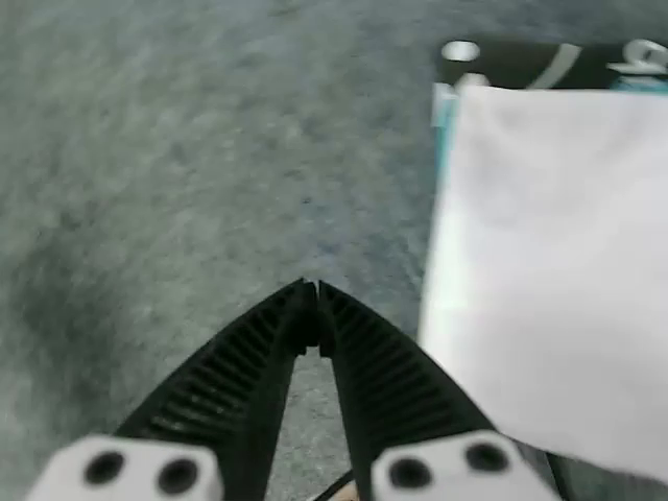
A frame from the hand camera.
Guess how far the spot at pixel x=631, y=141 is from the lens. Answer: 18.7 centimetres.
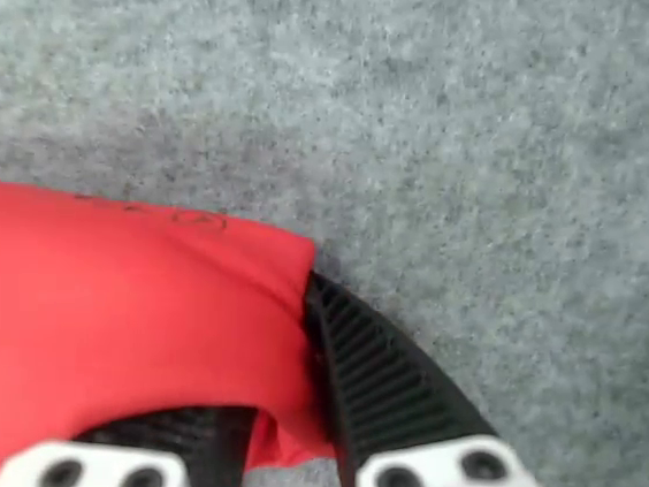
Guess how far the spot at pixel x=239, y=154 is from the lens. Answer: 12.8 centimetres.
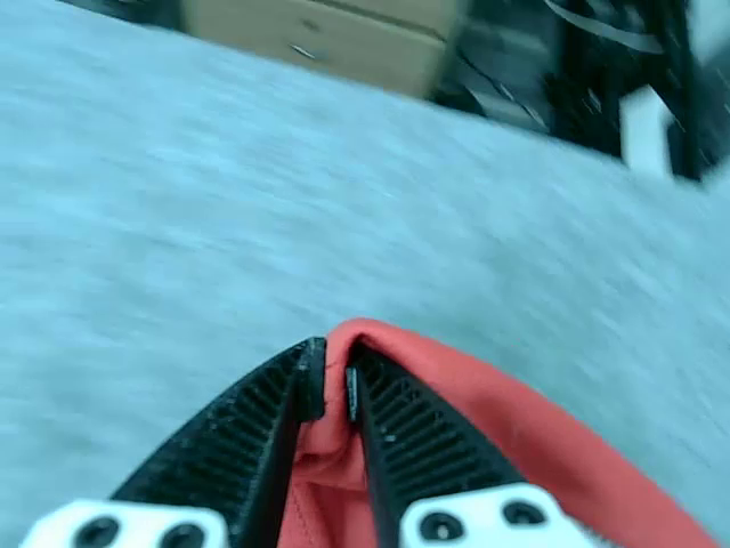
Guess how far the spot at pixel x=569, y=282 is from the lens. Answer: 20.7 centimetres.
